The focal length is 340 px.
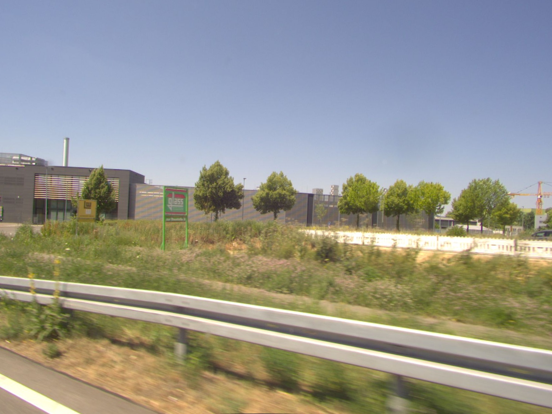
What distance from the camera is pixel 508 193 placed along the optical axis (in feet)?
213

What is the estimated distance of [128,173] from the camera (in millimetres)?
68208

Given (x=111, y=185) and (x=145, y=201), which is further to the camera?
(x=145, y=201)

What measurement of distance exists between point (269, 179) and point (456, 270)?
47.4 metres

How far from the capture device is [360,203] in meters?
61.8

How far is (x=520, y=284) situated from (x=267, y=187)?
160ft

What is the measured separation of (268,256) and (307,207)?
60.3 metres

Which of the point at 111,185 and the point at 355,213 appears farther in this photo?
the point at 355,213

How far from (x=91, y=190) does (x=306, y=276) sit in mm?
45603

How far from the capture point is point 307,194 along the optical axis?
73.6m

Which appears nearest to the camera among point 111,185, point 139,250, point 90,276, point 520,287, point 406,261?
point 90,276

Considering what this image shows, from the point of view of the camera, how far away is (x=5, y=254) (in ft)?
34.0

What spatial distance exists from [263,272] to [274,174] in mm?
47128

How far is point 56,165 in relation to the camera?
6672 centimetres

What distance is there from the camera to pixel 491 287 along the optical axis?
9.70 metres

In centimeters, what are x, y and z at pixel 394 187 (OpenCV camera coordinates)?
(2294, -359, 6698)

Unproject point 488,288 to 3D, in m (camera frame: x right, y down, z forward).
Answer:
(5.87, 2.17, 9.67)

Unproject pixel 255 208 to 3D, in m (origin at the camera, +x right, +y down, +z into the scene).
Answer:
(-3.62, 0.26, 58.01)

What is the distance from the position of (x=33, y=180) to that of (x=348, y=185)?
6283cm

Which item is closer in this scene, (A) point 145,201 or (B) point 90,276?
(B) point 90,276

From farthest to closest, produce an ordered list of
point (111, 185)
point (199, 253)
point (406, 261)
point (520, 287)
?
point (111, 185), point (199, 253), point (406, 261), point (520, 287)

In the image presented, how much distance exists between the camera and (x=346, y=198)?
204ft

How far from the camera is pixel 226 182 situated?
53.0 meters
